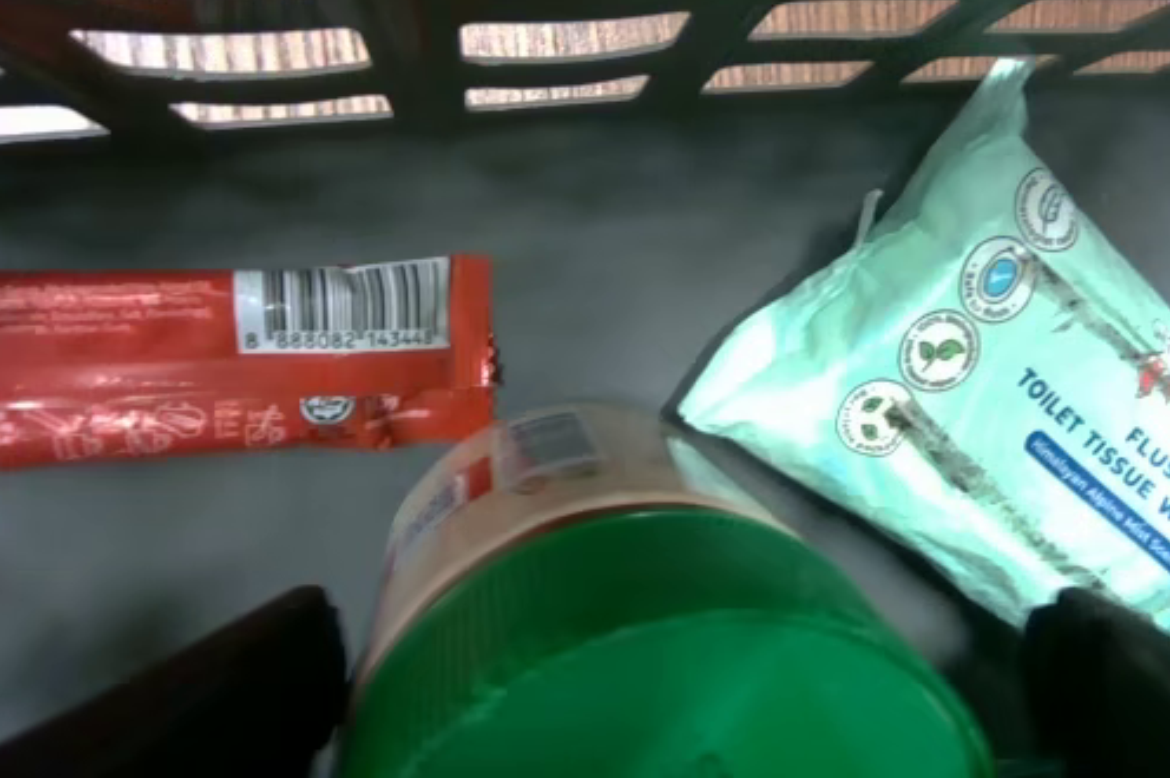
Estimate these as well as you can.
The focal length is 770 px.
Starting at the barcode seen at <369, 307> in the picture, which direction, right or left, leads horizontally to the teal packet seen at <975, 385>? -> right
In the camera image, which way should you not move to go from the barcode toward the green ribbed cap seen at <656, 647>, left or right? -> left
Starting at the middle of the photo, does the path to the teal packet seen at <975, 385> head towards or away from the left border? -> away from
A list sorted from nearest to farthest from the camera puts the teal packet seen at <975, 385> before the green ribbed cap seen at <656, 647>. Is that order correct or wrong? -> wrong
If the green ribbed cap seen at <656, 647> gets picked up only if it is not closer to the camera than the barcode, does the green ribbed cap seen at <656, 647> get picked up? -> no
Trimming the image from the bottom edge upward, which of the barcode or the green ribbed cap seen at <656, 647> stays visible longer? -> the barcode
